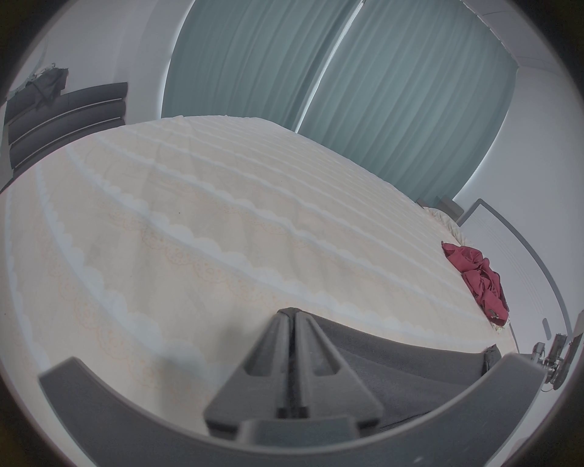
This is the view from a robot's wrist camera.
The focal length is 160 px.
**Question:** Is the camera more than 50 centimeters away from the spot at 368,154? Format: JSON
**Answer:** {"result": true}

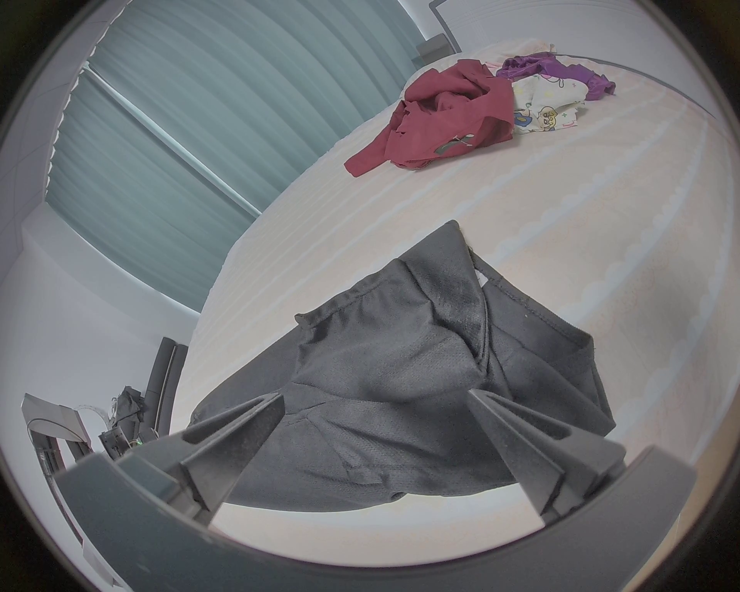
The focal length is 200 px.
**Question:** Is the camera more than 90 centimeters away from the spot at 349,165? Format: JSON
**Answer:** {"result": false}

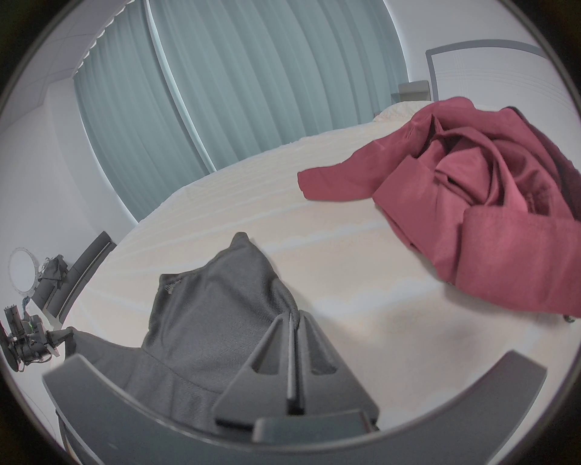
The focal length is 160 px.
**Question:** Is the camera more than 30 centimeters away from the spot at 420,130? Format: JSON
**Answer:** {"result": false}

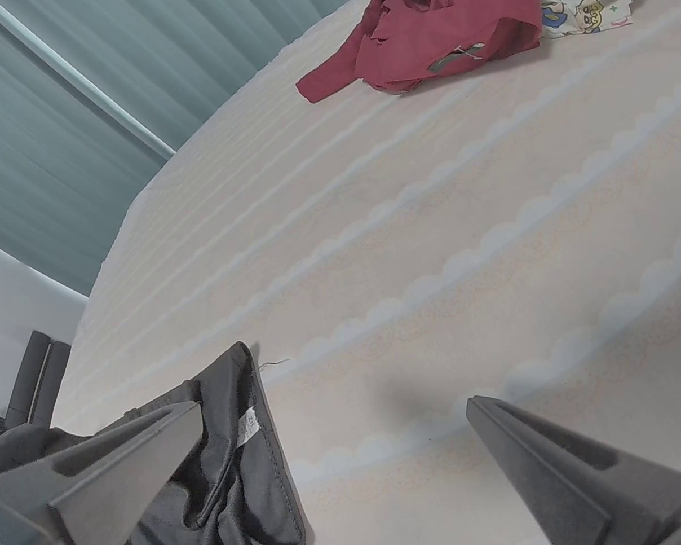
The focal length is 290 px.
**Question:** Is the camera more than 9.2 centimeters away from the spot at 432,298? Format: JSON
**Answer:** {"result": true}

